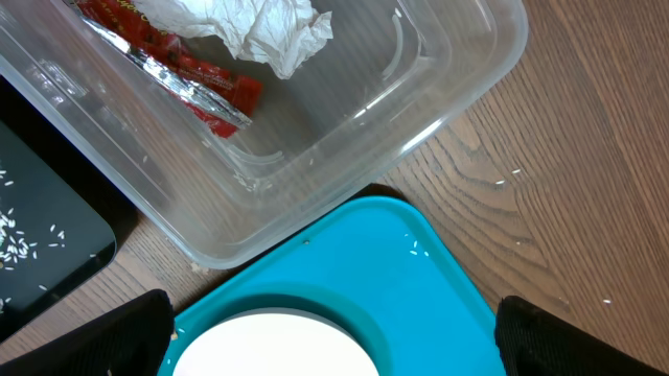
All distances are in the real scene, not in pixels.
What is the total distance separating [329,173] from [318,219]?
0.038m

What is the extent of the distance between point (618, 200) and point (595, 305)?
0.341ft

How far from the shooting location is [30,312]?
11.28 inches

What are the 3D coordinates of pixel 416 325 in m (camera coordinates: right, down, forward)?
(0.072, 0.124, 0.307)

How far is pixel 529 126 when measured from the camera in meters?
0.258

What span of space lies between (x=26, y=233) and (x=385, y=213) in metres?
0.287

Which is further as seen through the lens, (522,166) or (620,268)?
(620,268)

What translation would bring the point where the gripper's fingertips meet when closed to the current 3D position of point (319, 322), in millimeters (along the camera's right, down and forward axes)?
(-13, 77, 186)

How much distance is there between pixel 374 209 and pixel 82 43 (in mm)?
237

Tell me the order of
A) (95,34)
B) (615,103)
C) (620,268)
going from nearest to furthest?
(95,34) → (615,103) → (620,268)

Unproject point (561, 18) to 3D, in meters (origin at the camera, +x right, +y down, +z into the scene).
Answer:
(0.158, -0.120, 0.235)

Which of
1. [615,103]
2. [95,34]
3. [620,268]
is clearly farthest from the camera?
[620,268]

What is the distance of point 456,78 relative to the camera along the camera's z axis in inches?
9.63

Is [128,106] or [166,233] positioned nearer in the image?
[128,106]

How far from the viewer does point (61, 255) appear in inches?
10.85

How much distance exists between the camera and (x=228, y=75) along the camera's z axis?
0.212 m

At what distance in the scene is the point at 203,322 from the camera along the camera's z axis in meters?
0.293

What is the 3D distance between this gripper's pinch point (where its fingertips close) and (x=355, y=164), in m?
0.175

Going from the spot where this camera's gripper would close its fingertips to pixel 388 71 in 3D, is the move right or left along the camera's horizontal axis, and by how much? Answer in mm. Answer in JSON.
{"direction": "right", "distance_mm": 38}

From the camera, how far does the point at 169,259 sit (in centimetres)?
28.2

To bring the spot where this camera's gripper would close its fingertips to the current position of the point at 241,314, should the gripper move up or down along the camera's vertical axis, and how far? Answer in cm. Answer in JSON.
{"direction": "down", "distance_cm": 6.9}

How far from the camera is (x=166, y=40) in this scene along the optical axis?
0.709ft

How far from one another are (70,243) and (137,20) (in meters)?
0.188

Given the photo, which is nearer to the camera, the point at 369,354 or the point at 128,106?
the point at 128,106

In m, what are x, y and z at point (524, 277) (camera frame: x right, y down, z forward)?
(0.166, 0.078, 0.299)

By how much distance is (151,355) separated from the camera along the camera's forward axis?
0.085 m

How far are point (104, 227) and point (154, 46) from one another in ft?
0.500
